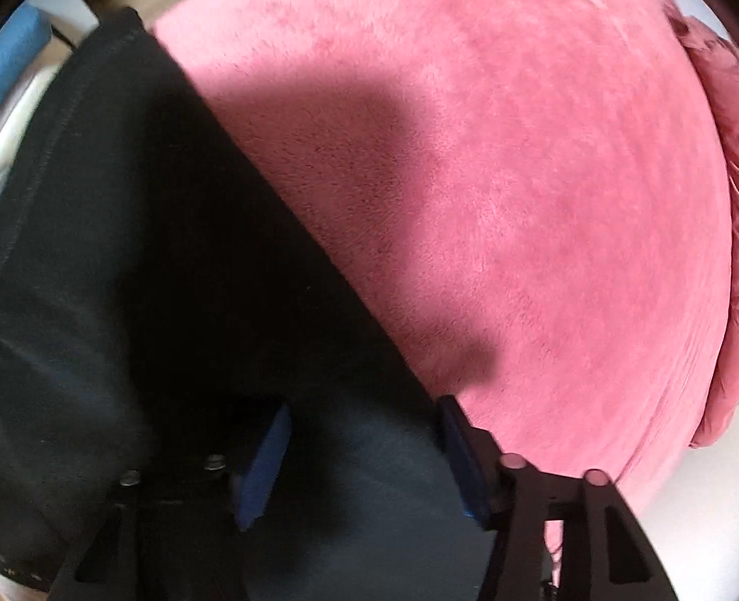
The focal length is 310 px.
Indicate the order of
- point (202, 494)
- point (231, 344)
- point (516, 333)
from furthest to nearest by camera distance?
point (516, 333), point (231, 344), point (202, 494)

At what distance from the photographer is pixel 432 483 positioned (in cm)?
10.7

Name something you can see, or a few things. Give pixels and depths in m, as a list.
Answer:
- black soft-fabric pants [135, 278]: 0.063 m
- pink plush bed cover [545, 178]: 0.091 m

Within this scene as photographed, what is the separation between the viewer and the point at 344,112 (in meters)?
0.072

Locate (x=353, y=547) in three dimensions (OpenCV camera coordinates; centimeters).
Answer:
(-0.6, 11.0, 10.5)

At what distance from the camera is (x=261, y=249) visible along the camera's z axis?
0.235ft

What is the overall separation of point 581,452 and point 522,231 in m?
0.151

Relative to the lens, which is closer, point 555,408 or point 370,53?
point 370,53

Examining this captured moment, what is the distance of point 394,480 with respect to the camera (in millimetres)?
101

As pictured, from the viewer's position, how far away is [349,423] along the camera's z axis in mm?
91

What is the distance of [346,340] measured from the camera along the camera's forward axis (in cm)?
8.6

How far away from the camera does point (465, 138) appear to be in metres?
0.081

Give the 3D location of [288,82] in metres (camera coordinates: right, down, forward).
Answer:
(-0.022, -0.060, 0.067)

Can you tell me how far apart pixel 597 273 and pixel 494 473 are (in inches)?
3.80

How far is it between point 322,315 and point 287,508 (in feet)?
0.246

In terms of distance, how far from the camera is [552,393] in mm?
114

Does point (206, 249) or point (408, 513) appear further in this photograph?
point (408, 513)

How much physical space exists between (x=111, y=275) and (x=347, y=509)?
11.3cm
